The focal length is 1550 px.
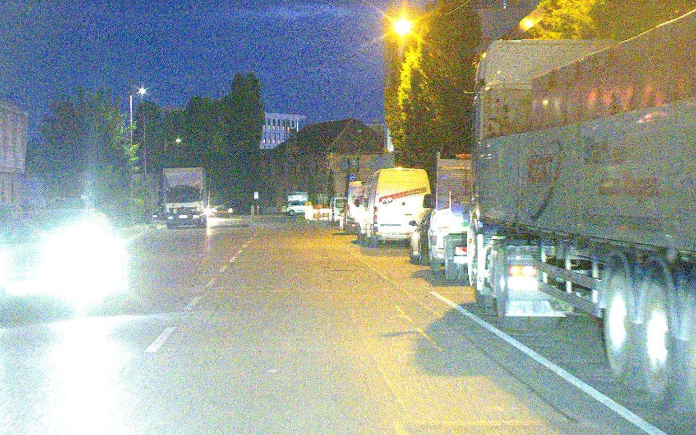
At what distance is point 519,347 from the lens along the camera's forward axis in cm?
1601

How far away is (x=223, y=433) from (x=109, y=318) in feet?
32.9

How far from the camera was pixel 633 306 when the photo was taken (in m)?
12.8

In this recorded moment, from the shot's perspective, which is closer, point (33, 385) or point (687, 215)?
point (687, 215)

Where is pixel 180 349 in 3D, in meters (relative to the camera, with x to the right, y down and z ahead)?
(-1.67, 1.31, 15.39)

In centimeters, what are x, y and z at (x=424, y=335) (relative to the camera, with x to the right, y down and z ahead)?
(85, 129, 1708)

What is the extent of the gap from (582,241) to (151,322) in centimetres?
604

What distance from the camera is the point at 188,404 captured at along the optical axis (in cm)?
1134

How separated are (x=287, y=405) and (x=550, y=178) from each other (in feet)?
18.6

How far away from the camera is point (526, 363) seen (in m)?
14.4

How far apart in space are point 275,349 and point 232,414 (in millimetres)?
4566

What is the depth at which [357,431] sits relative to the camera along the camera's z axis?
10170mm

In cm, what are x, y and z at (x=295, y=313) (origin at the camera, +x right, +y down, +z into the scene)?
(-68, 125, 2016)

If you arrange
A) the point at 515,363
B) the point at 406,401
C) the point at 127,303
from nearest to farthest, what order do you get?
the point at 406,401 → the point at 515,363 → the point at 127,303

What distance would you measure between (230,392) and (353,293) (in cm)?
1223

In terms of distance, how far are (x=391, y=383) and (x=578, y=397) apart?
1.61 meters

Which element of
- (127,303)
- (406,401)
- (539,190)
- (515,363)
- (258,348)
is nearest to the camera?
(406,401)

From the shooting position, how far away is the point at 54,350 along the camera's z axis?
15.7m

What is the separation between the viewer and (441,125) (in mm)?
64049

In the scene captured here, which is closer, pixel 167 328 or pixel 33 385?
pixel 33 385

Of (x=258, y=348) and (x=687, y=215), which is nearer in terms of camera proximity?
(x=687, y=215)

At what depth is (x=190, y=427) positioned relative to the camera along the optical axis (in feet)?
33.5

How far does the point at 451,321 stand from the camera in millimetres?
18973
